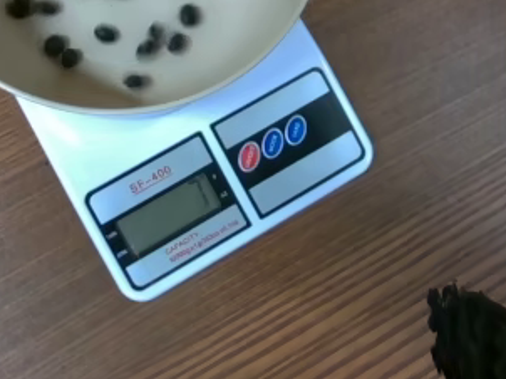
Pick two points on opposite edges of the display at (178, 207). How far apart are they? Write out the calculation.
Actual size ≈ 4.9 cm
Edges: (126, 239), (211, 188)
Size in the image = sqrt((211 - 126)^2 + (239 - 188)^2) = 99 px
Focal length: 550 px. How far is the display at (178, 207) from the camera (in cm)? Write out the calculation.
Depth = focal length * actual size / size in the image = 550 * 4.9 / 99 = 27.2 cm
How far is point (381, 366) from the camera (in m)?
0.290
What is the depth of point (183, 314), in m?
0.286
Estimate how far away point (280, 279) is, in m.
0.292
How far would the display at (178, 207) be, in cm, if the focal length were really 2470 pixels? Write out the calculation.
Depth = focal length * actual size / size in the image = 2470 * 4.9 / 99 = 122.3 cm
